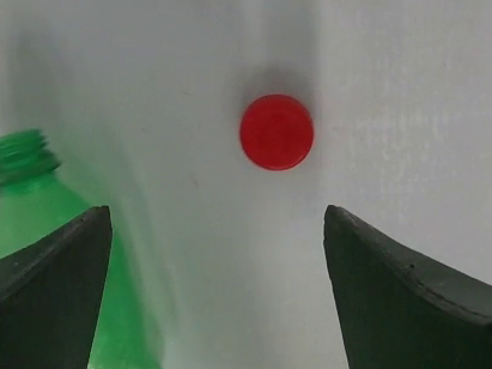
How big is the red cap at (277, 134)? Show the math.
Real span ≈ 3.3 cm
Endpoints: (277, 94), (277, 170)
Span in pixels = 170 - 94 = 76 px
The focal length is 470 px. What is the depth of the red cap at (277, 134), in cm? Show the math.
Distance from the camera = focal length * real span / span in pixels = 470 * 3.3 / 76 = 20.4 cm
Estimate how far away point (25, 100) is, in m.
0.221
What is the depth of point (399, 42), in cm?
19.0
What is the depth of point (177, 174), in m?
0.222
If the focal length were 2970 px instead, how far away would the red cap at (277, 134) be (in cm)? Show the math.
Distance from the camera = focal length * real span / span in pixels = 2970 * 3.3 / 76 = 129.0 cm
